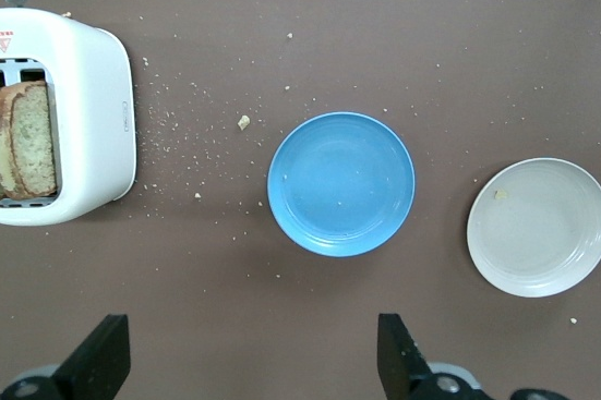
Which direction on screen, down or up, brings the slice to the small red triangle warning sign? up
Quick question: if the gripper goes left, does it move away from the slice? no
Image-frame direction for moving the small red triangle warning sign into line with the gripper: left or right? right
